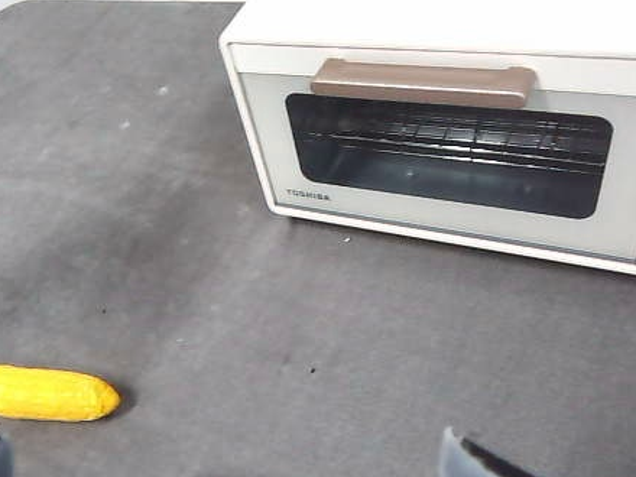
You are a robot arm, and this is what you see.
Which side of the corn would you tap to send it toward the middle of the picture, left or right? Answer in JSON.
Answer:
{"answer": "left"}
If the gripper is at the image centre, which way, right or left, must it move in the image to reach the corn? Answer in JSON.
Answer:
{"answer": "left"}
